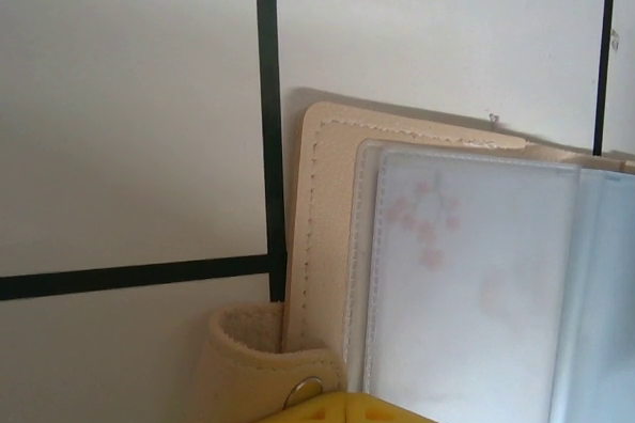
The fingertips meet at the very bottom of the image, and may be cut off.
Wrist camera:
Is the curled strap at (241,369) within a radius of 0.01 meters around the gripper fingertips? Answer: No
